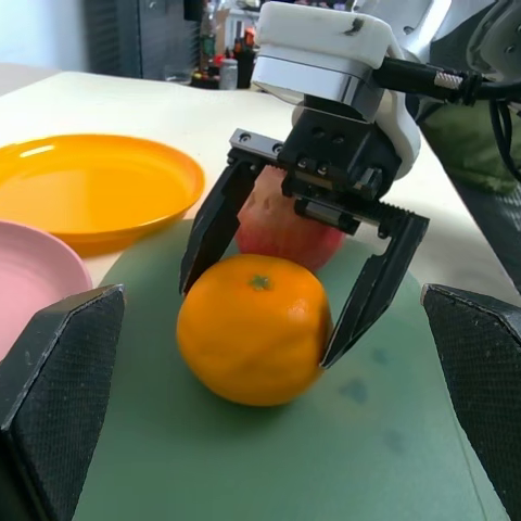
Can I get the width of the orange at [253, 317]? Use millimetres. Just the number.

66

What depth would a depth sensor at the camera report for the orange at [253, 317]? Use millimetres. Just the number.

180

